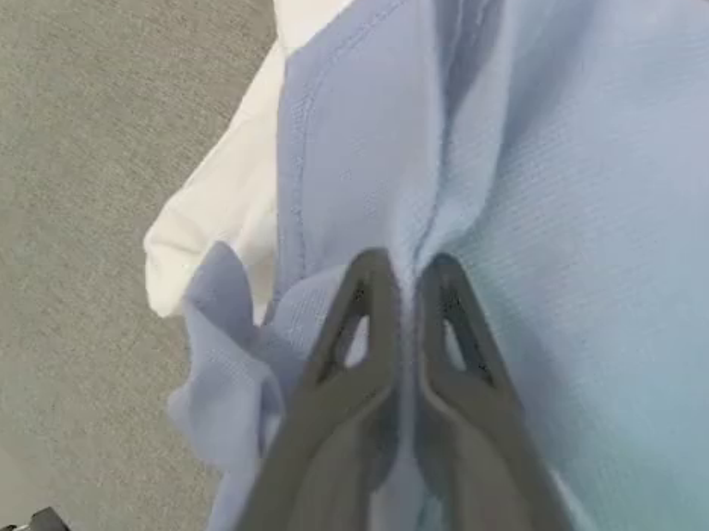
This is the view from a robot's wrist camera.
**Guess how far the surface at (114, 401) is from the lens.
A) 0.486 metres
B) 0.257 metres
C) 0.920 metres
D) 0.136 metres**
B

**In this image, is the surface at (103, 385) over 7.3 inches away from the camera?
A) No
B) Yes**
B

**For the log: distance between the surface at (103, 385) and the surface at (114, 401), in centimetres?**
0.8 centimetres

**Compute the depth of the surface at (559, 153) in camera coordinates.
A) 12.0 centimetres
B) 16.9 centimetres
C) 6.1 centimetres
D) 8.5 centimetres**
A

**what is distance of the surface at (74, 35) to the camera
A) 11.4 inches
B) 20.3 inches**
A

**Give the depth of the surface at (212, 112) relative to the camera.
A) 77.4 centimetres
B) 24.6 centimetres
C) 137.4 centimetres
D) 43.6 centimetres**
B

